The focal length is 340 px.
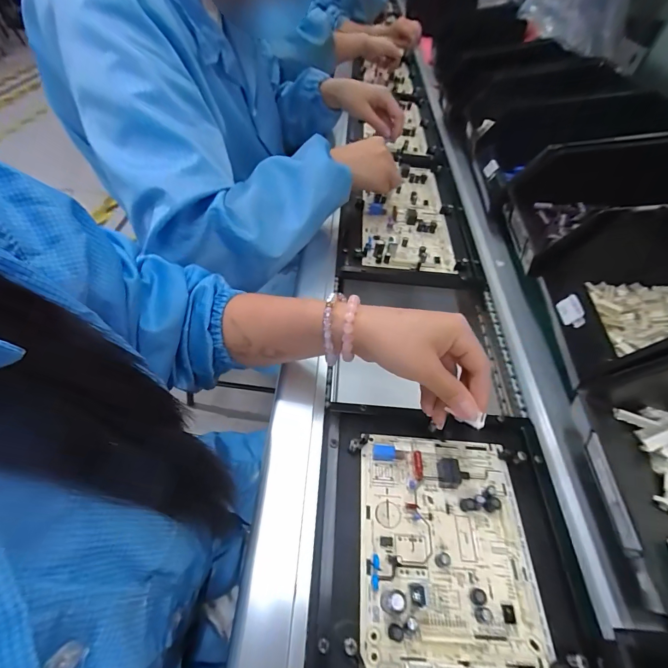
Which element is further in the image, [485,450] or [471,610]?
[485,450]

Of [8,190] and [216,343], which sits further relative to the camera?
[216,343]

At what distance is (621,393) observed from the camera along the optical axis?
0.287 meters

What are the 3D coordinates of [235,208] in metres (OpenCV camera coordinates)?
(-0.106, -0.135, 0.370)

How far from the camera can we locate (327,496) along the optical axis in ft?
0.905

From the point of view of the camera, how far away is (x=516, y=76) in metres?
0.633

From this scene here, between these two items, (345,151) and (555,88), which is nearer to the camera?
(345,151)

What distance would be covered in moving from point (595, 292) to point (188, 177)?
457 mm

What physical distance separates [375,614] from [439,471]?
0.113 metres

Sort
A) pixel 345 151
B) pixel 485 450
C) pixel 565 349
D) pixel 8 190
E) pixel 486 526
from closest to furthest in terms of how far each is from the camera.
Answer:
pixel 8 190, pixel 486 526, pixel 485 450, pixel 565 349, pixel 345 151

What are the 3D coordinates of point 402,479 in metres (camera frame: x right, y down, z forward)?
(0.059, 0.125, 0.295)

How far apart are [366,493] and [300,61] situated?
2.728ft

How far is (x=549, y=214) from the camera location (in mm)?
483

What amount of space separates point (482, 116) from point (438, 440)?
2.181 ft

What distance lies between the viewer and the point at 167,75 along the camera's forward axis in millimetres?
340

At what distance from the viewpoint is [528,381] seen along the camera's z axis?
36.3 centimetres

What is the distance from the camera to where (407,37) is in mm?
969

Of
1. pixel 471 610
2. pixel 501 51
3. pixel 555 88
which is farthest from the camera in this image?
pixel 501 51

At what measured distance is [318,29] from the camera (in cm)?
69.8

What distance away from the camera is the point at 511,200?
1.631 ft

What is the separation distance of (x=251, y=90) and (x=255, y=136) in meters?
0.062

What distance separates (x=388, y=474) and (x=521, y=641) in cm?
13.4

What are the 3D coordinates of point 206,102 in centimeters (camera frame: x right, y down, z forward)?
(-14.6, -26.6, 39.5)
